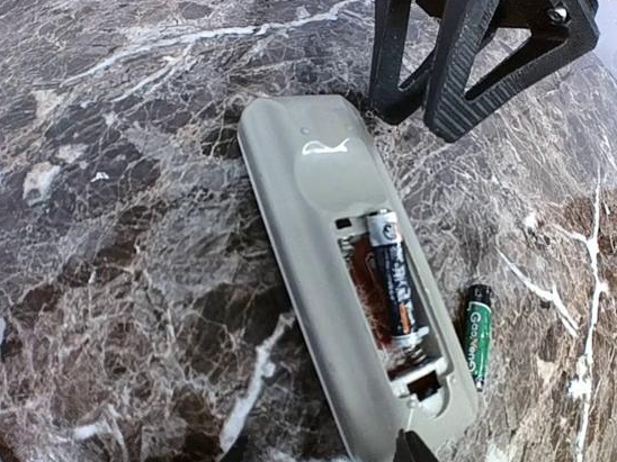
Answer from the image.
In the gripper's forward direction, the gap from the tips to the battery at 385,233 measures 1.8 inches.
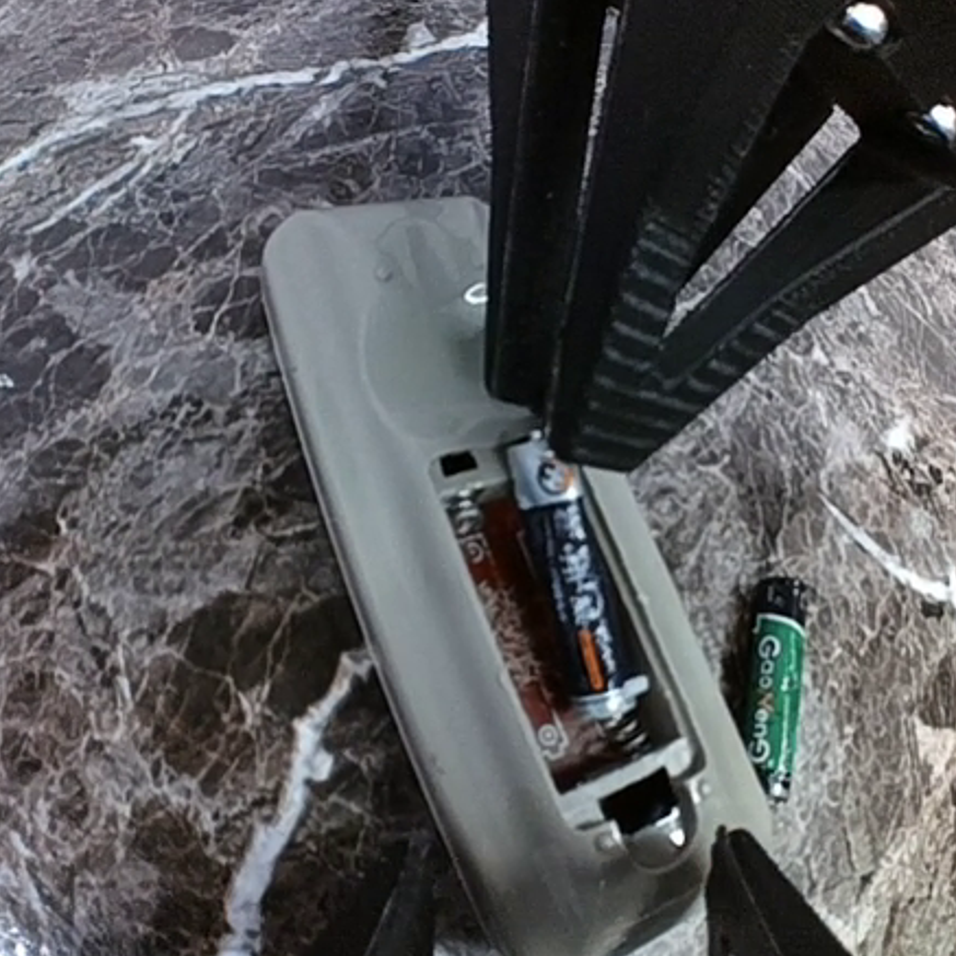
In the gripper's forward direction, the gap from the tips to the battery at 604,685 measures 0.8 inches.
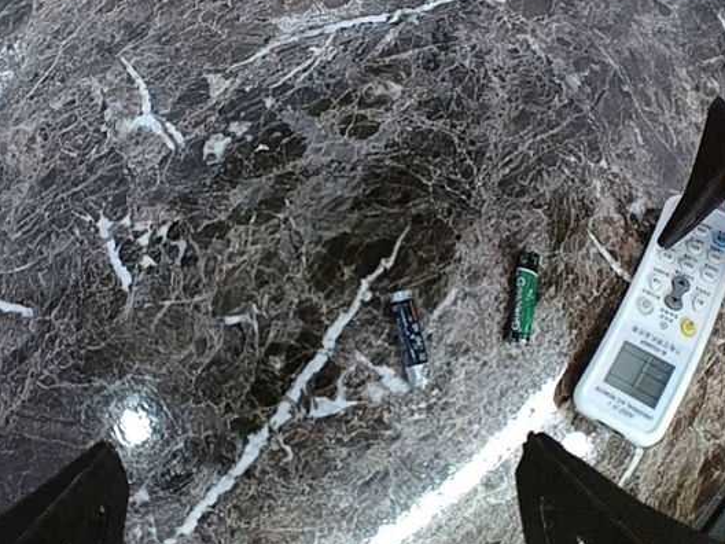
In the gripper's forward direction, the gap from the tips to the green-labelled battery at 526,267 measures 4.4 inches.
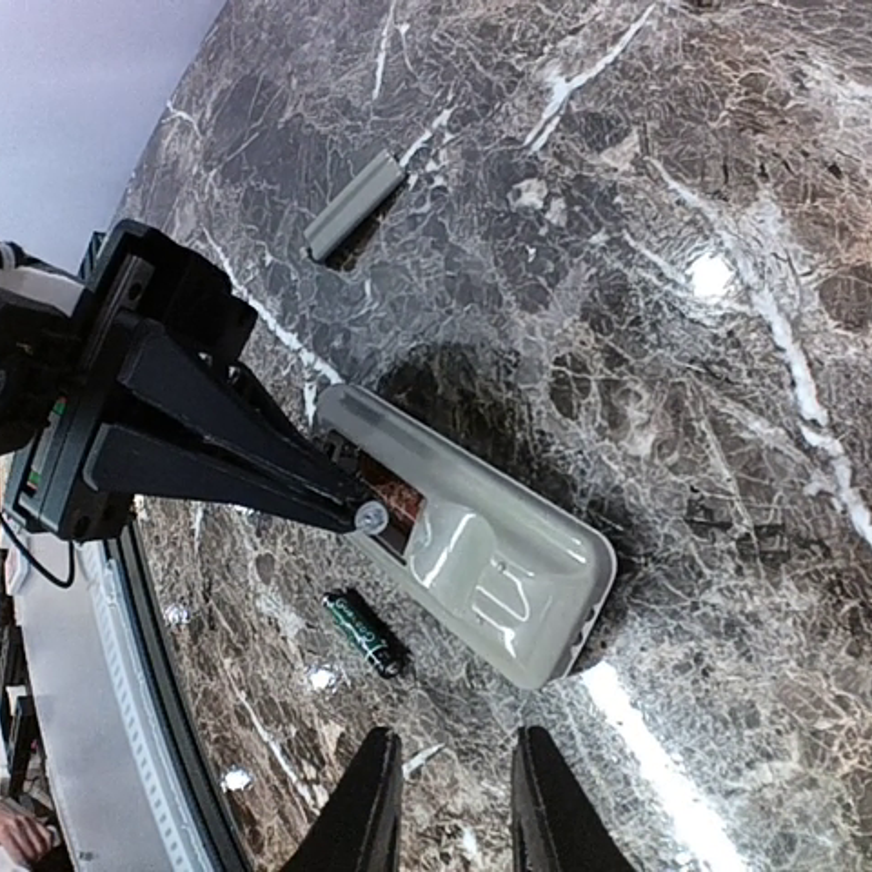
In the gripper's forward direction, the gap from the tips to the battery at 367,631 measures 4.1 inches.
